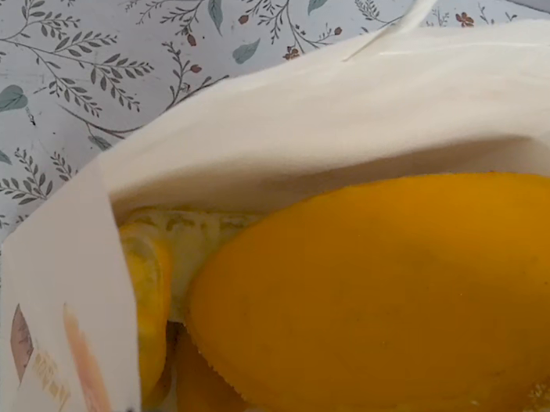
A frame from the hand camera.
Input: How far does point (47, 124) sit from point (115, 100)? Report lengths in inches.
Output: 2.1 inches
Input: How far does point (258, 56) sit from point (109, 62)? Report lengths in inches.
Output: 4.9 inches
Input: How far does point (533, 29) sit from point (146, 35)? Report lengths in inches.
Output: 11.9 inches
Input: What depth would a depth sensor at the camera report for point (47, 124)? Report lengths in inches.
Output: 13.6 inches
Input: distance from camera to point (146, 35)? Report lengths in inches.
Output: 15.5 inches
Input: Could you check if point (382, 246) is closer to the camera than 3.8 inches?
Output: no
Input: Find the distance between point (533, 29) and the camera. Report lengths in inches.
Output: 6.1 inches
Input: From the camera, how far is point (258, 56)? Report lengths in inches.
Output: 17.1 inches
